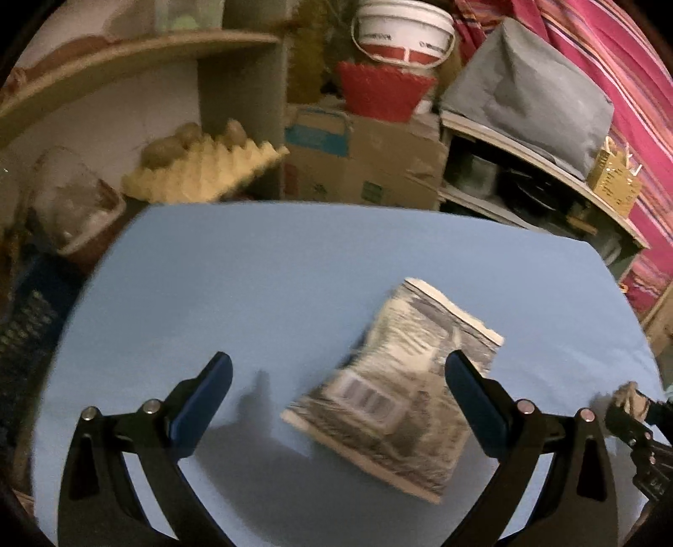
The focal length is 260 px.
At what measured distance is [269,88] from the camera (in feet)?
1.42

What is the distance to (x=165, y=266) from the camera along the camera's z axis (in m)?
0.19

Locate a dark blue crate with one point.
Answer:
(25,336)

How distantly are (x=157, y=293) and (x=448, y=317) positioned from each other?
0.21 metres

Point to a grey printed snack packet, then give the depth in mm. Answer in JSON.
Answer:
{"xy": [400, 378], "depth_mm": 122}

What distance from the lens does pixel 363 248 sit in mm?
213

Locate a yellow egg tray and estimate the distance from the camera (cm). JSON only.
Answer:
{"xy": [202, 168], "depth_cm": 42.5}

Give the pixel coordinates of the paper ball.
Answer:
(629, 398)

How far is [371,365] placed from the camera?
126 mm

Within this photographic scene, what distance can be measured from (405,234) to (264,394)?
17.8 cm

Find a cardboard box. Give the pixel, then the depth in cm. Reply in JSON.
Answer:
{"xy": [366, 164], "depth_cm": 50.6}

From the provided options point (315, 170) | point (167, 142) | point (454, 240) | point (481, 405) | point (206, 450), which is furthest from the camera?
point (315, 170)

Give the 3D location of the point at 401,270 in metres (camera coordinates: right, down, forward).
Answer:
(0.051, -0.004, 0.201)

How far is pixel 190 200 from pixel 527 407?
44.5 centimetres

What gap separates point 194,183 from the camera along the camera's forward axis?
38.4cm

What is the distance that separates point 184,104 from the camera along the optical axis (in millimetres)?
457

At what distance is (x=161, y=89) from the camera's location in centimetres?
36.9

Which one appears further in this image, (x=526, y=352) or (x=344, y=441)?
(x=526, y=352)

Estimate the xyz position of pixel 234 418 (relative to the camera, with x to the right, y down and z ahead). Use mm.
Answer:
(-56, 78, 118)

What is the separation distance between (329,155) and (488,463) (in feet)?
1.88

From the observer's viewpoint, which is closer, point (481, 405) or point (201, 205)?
point (481, 405)

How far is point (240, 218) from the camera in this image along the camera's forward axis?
9.12 inches

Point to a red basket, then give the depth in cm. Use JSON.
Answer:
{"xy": [382, 88], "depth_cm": 43.0}
